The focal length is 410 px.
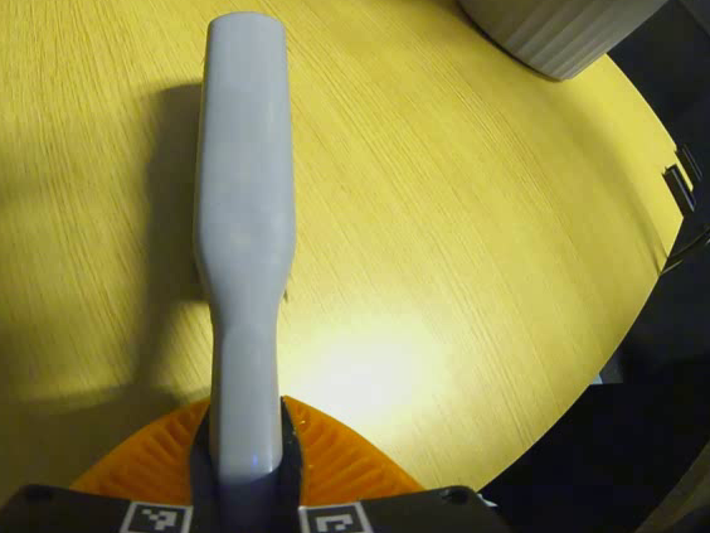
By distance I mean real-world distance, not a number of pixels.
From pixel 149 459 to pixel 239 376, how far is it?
0.129ft

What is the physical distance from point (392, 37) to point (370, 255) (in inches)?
8.84

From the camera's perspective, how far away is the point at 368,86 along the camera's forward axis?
0.262m

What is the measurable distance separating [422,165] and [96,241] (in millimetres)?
205

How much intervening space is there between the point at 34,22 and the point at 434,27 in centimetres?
35.6

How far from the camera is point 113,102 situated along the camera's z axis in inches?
6.95

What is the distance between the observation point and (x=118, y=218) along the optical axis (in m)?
0.167

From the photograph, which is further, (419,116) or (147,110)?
(419,116)

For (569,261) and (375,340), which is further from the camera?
(569,261)

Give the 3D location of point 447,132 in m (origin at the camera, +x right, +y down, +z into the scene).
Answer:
(0.074, -0.109, 0.282)

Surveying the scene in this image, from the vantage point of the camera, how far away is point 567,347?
11.20 inches

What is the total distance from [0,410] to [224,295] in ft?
0.441

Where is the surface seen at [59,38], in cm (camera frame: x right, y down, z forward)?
(-18.0, -16.6, 16.5)

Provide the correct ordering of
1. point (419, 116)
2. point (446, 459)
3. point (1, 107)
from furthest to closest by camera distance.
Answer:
1. point (419, 116)
2. point (446, 459)
3. point (1, 107)

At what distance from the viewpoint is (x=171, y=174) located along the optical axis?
0.184m

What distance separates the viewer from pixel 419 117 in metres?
0.274

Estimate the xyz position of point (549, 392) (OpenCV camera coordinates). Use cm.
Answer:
(15.2, 10.8, 26.6)

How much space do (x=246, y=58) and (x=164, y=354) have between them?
0.150 meters

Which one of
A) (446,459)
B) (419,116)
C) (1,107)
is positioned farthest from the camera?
(419,116)

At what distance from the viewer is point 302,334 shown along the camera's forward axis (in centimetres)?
19.6

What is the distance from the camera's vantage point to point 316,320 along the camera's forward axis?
0.660ft

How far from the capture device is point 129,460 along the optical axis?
3.47 inches

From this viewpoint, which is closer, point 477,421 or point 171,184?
point 171,184
